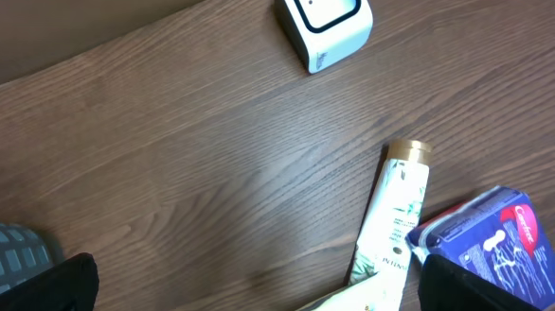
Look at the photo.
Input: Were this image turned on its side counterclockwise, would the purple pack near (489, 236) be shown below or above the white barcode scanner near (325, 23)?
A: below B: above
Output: B
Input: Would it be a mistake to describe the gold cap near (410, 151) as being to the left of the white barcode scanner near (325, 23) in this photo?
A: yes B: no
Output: A
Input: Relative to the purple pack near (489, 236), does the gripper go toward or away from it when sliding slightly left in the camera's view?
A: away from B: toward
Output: A
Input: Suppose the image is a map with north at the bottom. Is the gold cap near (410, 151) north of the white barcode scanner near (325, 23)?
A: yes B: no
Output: A
